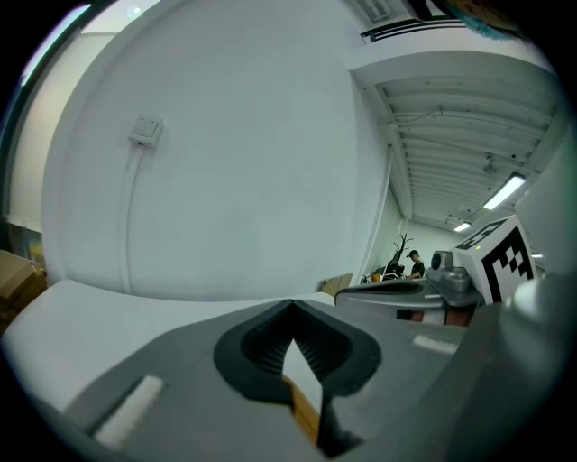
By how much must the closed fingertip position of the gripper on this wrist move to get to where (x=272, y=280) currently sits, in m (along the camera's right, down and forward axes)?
(-0.092, 0.176, 0.522)

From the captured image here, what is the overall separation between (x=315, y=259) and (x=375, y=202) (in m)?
1.025

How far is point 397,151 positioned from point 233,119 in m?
1.934

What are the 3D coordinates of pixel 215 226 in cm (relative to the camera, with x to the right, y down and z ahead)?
(-25.0, -1.9, 41.7)

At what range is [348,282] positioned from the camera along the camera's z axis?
124.8 cm

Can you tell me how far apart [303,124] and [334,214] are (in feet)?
1.758

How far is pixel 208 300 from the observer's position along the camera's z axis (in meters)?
0.444

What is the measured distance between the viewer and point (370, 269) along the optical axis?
7.457 ft

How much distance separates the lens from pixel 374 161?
3.538 feet

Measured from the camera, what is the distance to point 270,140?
45.3 centimetres

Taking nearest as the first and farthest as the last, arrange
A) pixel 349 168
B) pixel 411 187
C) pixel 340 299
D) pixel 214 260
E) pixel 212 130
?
pixel 340 299
pixel 212 130
pixel 214 260
pixel 349 168
pixel 411 187

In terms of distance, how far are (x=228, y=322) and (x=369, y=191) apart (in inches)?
53.88

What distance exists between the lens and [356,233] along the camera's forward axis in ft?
3.701

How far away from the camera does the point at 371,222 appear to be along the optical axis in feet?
4.428

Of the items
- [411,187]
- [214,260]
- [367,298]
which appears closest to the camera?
[367,298]

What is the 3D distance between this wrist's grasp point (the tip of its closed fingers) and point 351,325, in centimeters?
5.7

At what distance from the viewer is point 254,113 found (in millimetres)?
382

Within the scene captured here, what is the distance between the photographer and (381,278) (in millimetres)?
2145

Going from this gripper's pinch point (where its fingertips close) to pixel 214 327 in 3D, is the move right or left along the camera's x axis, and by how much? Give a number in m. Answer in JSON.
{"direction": "left", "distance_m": 0.047}

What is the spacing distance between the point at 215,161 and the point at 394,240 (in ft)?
14.116

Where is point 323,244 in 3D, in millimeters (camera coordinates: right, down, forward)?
(206, 77, 828)

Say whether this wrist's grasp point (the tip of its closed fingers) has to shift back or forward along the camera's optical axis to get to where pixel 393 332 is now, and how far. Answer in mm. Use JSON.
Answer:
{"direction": "back", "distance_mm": 65}

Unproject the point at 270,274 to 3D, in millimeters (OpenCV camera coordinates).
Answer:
(-90, 198, 617)

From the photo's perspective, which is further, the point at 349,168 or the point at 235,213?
the point at 349,168

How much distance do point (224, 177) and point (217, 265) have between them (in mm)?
308

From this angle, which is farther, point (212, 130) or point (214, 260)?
point (214, 260)
